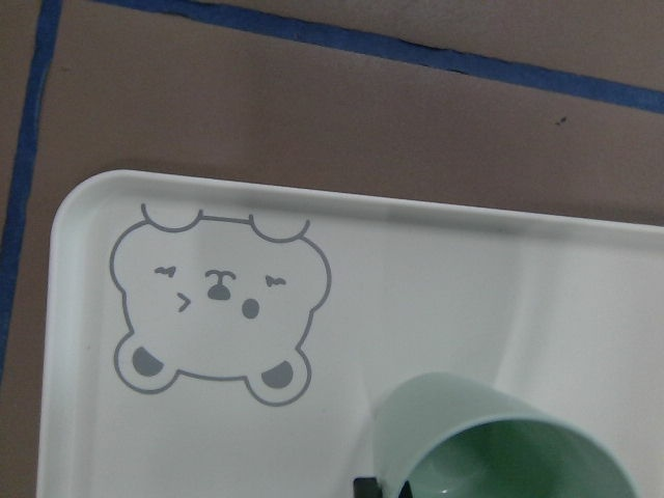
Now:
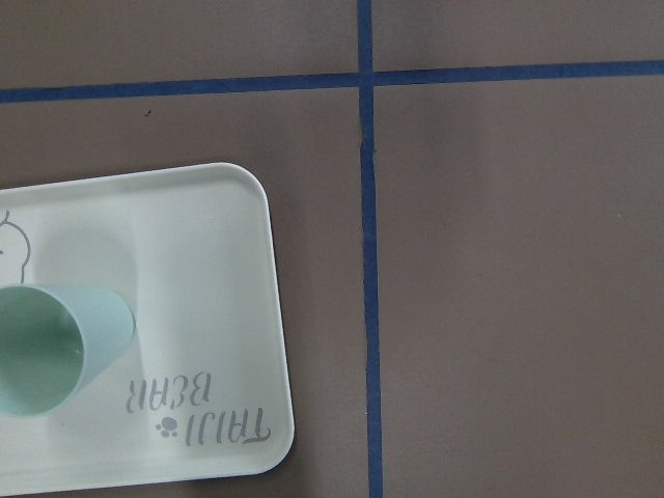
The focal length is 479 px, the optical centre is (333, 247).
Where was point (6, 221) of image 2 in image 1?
[302, 236]
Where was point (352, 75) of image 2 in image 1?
out of view
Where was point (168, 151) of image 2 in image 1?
[577, 186]
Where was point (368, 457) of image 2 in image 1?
out of view
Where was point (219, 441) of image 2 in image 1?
out of view
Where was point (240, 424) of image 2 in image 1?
out of view
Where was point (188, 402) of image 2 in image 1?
out of view
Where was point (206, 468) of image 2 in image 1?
out of view
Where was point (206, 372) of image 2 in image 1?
out of view
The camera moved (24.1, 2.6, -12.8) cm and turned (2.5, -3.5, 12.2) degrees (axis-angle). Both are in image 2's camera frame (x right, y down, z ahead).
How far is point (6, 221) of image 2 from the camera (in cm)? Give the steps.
Match in image 1: (302, 236)
Lens distortion: small
With the camera's turn undone = (302, 236) rotated by (-2.5, 3.5, -12.2) degrees = (332, 260)
Parallax in x = 332 - 6 = 326 px
Pixels from centre = 332 - 333 = -1 px
Depth = (focal length * move right - pixels from centre * move ahead) / parallax = (479 * 24.1 - (-1) * (-12.8)) / 326 = (11543.9 - 12.8) / 326 = 11531.1 / 326 = 35.4 cm
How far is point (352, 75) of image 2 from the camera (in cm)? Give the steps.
Match in image 1: out of view, so can't triangulate
Depth ~ 34.2 cm
